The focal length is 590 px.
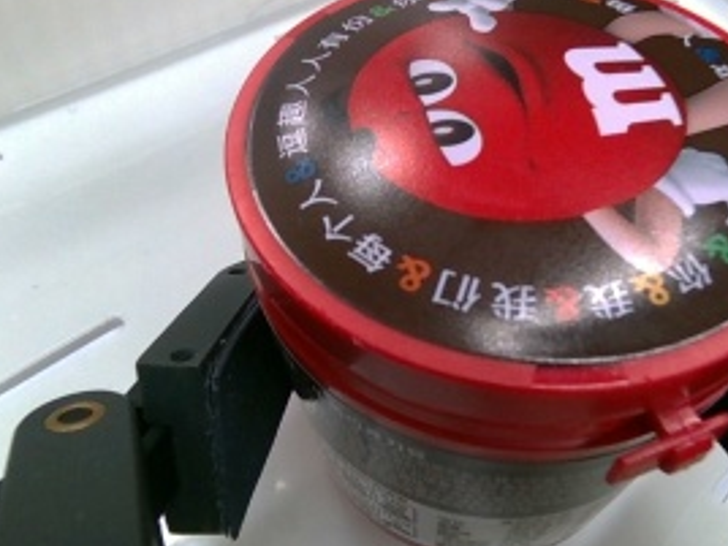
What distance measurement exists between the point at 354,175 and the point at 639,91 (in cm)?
3.7

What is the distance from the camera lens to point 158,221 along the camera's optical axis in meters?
0.153

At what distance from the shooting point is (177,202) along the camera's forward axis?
157 millimetres

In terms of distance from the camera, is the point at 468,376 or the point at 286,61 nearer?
the point at 468,376

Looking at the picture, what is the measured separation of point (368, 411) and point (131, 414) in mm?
28

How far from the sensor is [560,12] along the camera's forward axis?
0.079 meters

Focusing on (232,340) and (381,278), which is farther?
(232,340)

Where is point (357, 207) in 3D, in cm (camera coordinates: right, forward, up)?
(-0.1, 6.2, 0.7)

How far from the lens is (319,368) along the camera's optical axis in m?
0.063

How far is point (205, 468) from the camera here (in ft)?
0.242

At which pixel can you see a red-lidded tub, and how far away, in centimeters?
(531,232), 5.9 centimeters

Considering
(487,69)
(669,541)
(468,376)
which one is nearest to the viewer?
(468,376)

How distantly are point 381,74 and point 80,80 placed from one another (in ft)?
0.414

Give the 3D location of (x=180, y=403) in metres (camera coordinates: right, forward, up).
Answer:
(-0.021, 0.072, -0.015)

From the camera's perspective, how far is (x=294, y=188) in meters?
0.064

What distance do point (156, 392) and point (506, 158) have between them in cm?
4.9

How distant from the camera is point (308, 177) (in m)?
0.065

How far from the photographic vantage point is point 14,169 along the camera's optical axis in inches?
6.14
